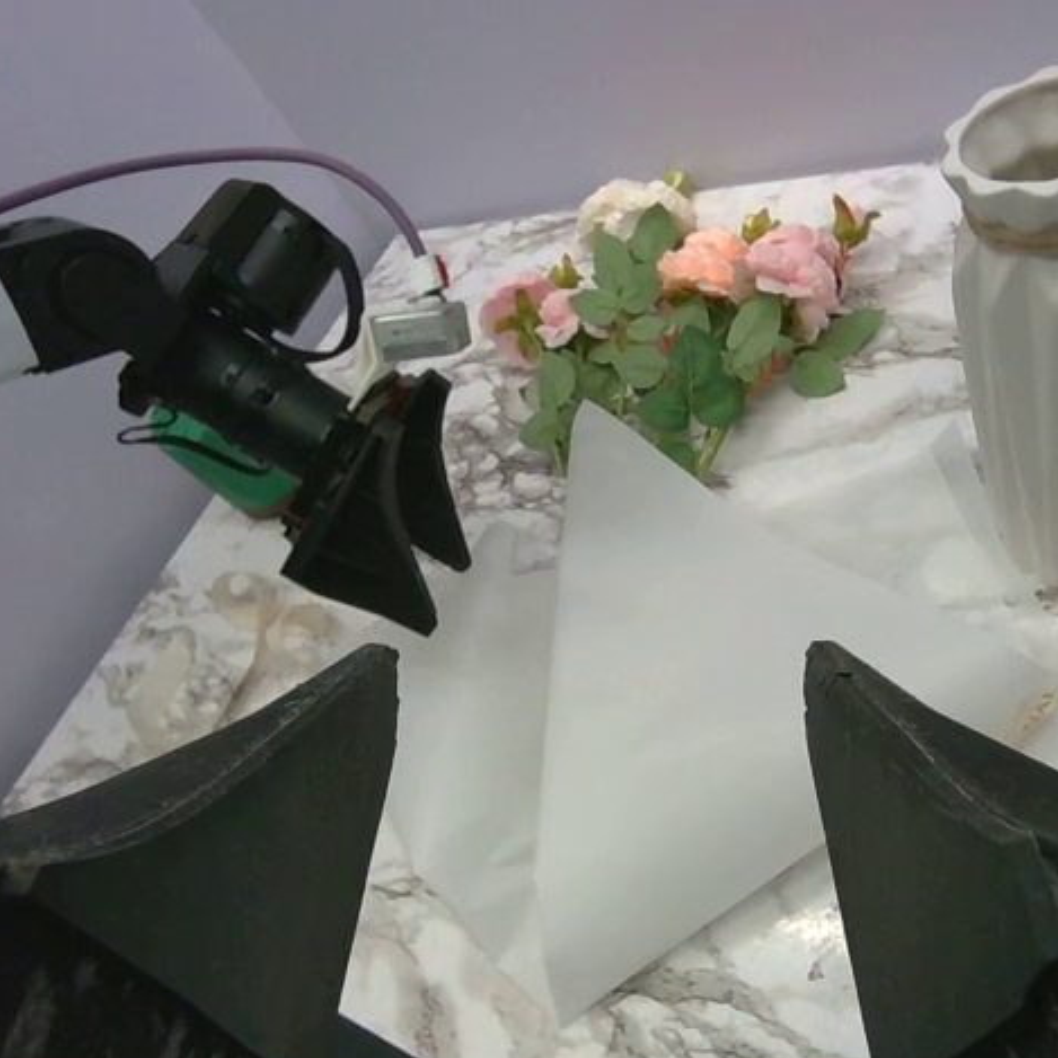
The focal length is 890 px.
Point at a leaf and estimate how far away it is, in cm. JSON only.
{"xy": [849, 332], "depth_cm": 61.6}
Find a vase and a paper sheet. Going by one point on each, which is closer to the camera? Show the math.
Vase: pixel (1050, 156), depth ≈ 32.8 cm
Paper sheet: pixel (605, 779), depth ≈ 45.1 cm
Comparison: 32.8 < 45.1
Answer: vase
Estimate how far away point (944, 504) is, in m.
0.52
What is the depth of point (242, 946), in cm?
9.0
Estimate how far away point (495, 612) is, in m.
0.58
